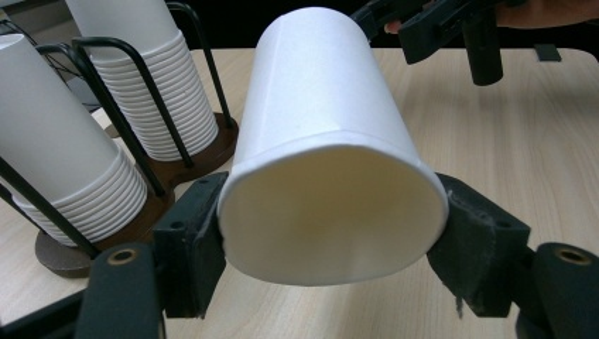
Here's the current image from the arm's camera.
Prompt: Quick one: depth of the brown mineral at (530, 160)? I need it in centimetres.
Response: no brown mineral visible

Prompt: How far is the cup at (325, 133) away from the surface at (294, 116)? I need it in centimetres.
Response: 1.0 cm

